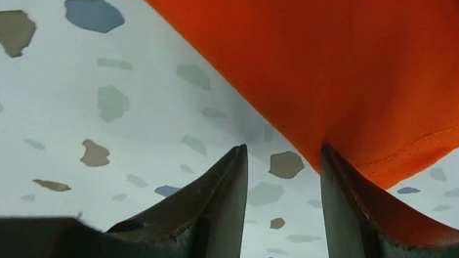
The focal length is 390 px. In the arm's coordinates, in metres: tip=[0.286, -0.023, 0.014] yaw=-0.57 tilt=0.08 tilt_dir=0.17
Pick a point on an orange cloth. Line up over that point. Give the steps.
Orange cloth: pixel (396, 11)
Spot straight below the gripper: (281, 139)
Offset right in the picture ≈ 0.033 m
Offset up in the picture ≈ 0.059 m
Picture right, in the arm's axes = (cos(yaw), sin(yaw)) = (cos(-0.57), sin(-0.57)) = (0.842, -0.540)
Picture up, in the arm's axes = (-sin(yaw), cos(yaw)) = (0.540, 0.842)
Move = offset right × picture right + offset up × picture up = 0.033 × (0.842, -0.540) + 0.059 × (0.540, 0.842) = (0.060, 0.032) m
Target = tip + move = (0.286, -0.023) + (0.060, 0.032) = (0.346, 0.009) m
Length of the move = √(0.060² + 0.032²) = 0.068 m
Lined up to begin with (within 0.02 m)? 0.068 ≥ 0.02, so no
